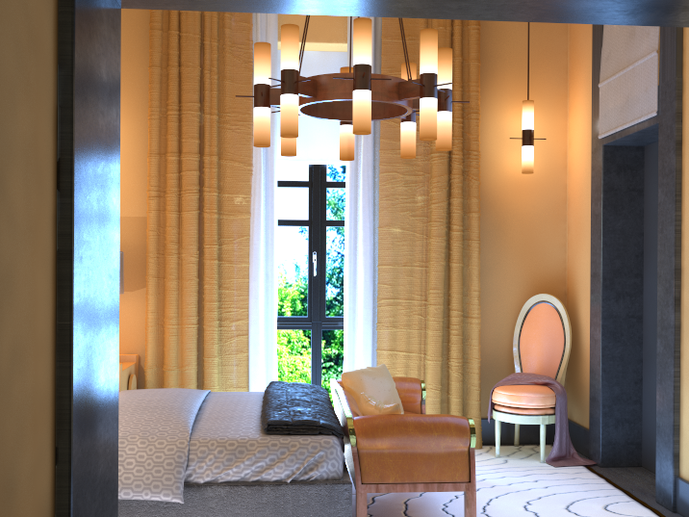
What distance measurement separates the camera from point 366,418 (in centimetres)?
405

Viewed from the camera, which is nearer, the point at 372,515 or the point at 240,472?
the point at 240,472

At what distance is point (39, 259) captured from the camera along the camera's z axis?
193cm

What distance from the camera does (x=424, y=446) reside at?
4.05 m

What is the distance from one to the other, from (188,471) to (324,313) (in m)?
2.87

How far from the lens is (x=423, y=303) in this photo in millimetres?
6276

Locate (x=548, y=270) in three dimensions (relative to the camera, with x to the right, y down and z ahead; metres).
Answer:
(1.55, 0.09, 6.48)

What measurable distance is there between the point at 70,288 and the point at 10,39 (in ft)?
2.01

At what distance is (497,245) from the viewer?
6458 mm

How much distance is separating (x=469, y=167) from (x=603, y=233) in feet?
3.71

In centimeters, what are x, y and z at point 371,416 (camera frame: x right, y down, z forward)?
(13, 75, 406)

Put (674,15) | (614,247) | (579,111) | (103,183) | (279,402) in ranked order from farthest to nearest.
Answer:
1. (579,111)
2. (614,247)
3. (279,402)
4. (674,15)
5. (103,183)

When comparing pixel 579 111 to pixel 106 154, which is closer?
pixel 106 154

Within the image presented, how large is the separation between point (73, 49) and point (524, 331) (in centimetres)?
480

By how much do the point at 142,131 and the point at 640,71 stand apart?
3.46m

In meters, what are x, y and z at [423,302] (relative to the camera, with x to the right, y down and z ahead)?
(0.59, 0.33, 6.28)

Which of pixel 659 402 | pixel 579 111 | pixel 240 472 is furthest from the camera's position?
pixel 579 111

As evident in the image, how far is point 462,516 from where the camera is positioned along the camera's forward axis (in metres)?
4.49

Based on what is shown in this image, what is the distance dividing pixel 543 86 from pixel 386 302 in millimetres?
2051

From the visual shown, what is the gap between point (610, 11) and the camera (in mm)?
2620

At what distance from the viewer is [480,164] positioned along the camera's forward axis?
6.46 metres

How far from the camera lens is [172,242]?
6.07 metres
